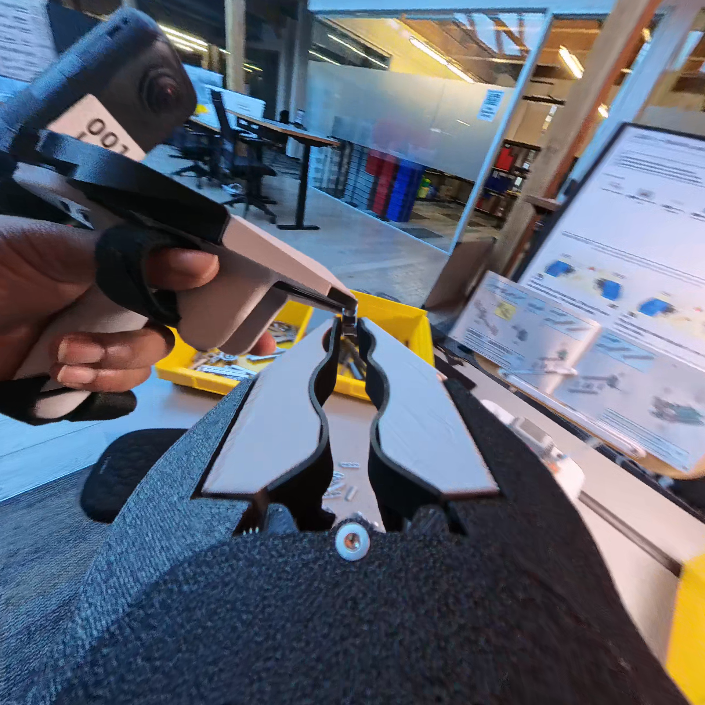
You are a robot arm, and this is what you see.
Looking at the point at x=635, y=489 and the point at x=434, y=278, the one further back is the point at x=434, y=278.
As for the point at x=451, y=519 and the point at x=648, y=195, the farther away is the point at x=648, y=195.
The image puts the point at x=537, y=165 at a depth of 214 centimeters.
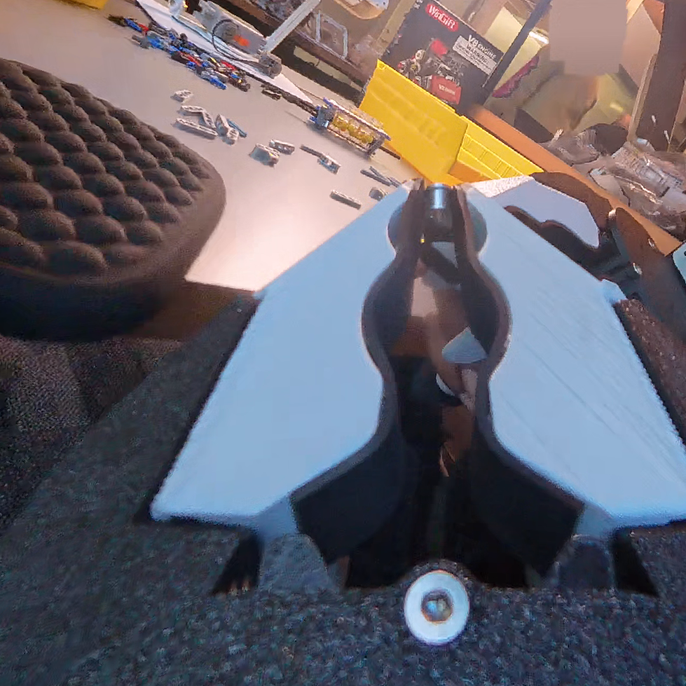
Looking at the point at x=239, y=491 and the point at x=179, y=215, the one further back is the point at x=179, y=215.
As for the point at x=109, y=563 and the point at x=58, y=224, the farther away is the point at x=58, y=224.
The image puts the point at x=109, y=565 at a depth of 7 centimeters.
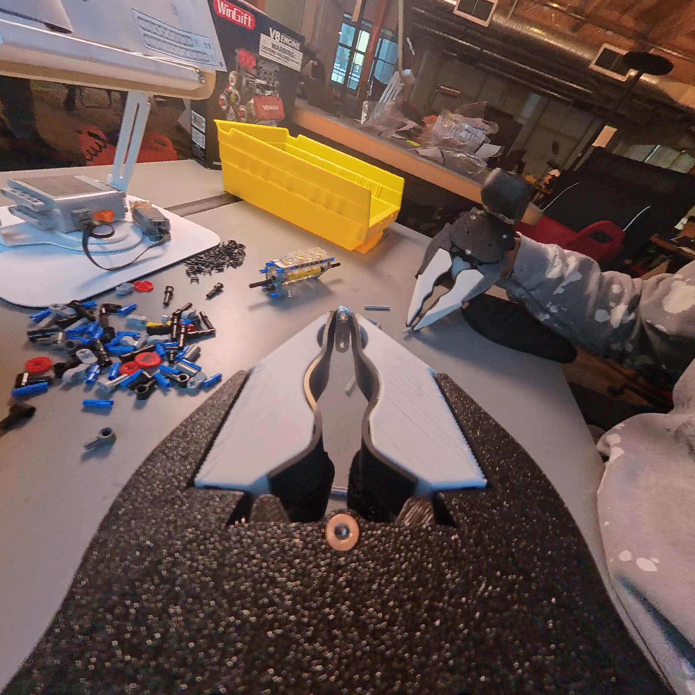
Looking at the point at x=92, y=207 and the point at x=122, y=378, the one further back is the point at x=92, y=207.
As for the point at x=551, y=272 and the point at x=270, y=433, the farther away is the point at x=551, y=272.
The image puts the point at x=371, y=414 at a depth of 8 centimeters.
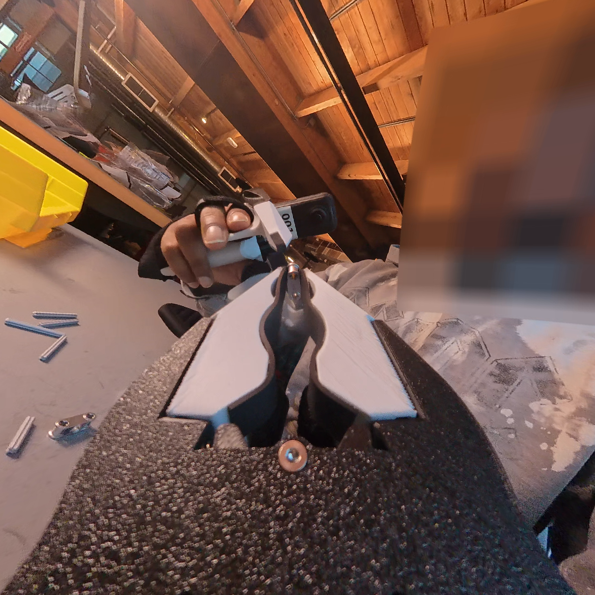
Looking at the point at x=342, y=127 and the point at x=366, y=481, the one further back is the point at x=342, y=127.
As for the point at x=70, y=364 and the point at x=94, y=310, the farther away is the point at x=94, y=310.
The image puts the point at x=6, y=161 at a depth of 28 centimeters.
